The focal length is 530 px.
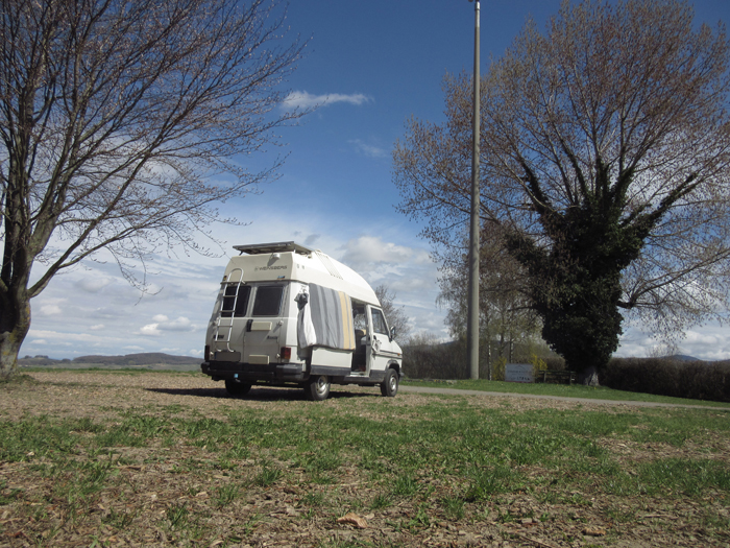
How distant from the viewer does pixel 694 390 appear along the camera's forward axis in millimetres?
29328

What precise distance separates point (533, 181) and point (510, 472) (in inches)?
970

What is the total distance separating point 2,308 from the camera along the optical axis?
38.0 feet

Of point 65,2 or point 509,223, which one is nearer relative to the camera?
point 65,2

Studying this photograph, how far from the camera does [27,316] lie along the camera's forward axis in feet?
38.3

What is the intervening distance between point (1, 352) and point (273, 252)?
6.21 metres

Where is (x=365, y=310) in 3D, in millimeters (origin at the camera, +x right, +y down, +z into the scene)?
(14, 948, 13734)

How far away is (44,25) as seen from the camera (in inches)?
391

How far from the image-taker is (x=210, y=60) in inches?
427

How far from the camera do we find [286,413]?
27.7 ft

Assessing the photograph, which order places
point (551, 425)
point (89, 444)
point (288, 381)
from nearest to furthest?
point (89, 444) → point (551, 425) → point (288, 381)

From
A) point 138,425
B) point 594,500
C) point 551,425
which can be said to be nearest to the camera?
point 594,500

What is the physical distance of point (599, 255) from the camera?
26.6m

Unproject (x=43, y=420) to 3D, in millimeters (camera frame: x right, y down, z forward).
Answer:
(-3745, 1700, 6156)

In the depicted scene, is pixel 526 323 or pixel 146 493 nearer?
pixel 146 493

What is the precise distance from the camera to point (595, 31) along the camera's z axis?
24.8 metres

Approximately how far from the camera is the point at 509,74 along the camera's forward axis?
2595 centimetres

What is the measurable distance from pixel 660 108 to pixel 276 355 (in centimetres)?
2230

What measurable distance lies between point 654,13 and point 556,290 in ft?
44.0

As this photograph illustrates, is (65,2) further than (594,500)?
Yes

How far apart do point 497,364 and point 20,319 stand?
117 feet

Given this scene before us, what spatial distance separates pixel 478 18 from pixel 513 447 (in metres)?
22.6

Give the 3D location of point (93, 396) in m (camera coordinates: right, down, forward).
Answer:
(-4.98, 2.24, 9.70)
